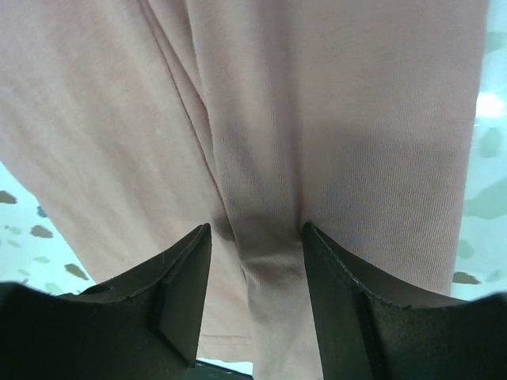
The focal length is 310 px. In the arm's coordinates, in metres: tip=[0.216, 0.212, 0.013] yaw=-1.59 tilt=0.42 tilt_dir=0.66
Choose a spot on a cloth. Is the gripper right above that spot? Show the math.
Cloth: pixel (159, 118)
Where the gripper would land: (256, 232)
Offset right in the picture ≈ -0.046 m
Offset up in the picture ≈ 0.050 m
Picture right, in the arm's axes = (cos(yaw), sin(yaw)) = (cos(-1.59), sin(-1.59)) = (-0.019, -1.000)
Picture up, in the arm's axes = (-sin(yaw), cos(yaw)) = (1.000, -0.019)
Move = offset right · picture right + offset up · picture up = -0.046 · (-0.019, -1.000) + 0.050 · (1.000, -0.019) = (0.051, 0.045) m
Goal = tip + move = (0.216, 0.212) + (0.051, 0.045) = (0.267, 0.257) m
Distance to move = √(0.051² + 0.045²) = 0.068 m
Lined up (within 0.02 m)? 0.068 ≥ 0.02, so no
